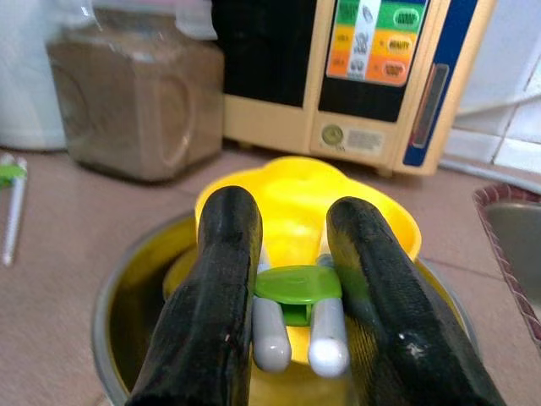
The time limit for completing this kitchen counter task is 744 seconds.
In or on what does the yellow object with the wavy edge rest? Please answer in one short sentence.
The yellow object rests in a round metal bowl.
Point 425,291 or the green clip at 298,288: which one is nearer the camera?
point 425,291
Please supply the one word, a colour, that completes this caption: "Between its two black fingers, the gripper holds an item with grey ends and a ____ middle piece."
Green
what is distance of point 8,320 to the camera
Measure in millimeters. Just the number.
167
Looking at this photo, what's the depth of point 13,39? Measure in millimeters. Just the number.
281
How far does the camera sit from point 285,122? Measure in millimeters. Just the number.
337
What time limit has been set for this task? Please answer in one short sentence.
The time limit is 744 seconds.
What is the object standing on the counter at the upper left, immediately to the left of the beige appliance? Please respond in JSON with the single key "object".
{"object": "transparent container with brown contents"}
